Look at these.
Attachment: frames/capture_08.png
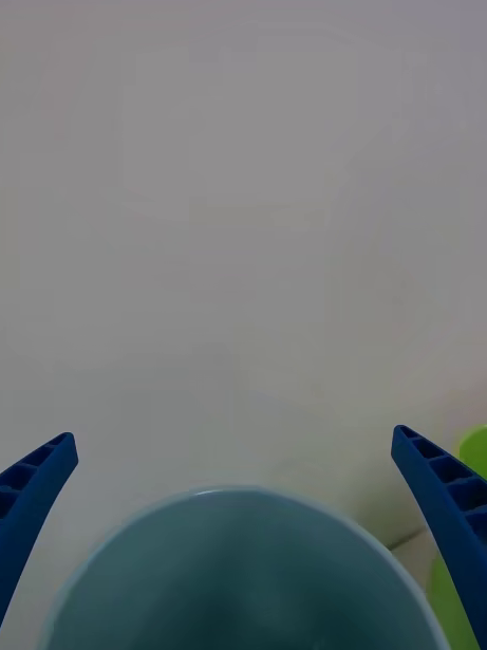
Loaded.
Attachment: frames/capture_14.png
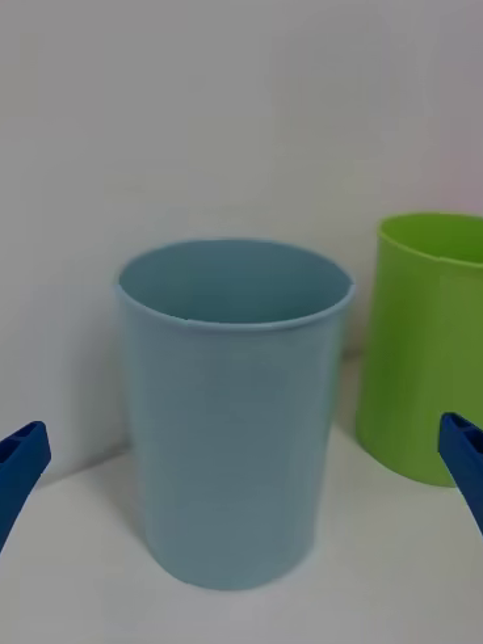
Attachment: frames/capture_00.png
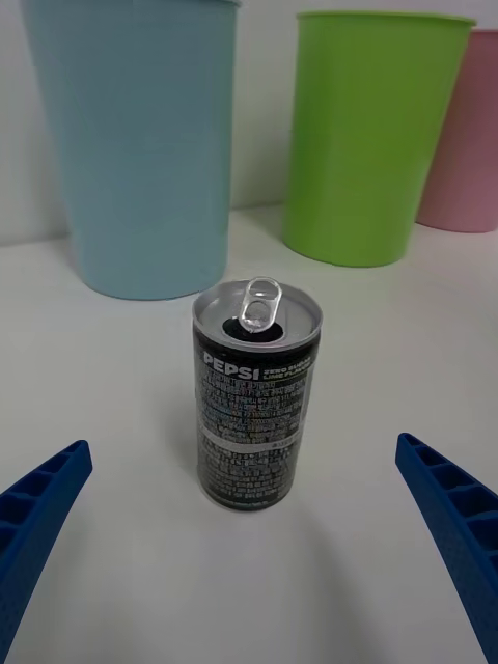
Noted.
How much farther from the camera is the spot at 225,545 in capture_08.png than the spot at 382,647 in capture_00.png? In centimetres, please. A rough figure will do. 10 centimetres
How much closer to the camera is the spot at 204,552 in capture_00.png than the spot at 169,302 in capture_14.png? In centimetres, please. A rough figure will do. 24 centimetres
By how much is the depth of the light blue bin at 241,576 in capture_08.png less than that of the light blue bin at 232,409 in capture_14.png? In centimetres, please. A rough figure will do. 7 centimetres
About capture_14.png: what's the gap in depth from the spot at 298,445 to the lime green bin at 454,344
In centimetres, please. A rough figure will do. 8 centimetres
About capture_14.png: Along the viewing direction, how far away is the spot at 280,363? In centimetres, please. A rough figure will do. 31 centimetres
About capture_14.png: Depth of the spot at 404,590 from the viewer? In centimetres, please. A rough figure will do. 39 centimetres
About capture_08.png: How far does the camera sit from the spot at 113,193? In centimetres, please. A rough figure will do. 21 centimetres
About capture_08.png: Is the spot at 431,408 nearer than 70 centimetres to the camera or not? yes
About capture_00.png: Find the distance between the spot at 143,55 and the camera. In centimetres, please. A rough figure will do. 26 centimetres
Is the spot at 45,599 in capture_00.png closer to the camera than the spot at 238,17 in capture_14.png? yes
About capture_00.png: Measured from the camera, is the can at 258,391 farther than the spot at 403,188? no
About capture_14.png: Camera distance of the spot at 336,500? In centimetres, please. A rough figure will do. 47 centimetres
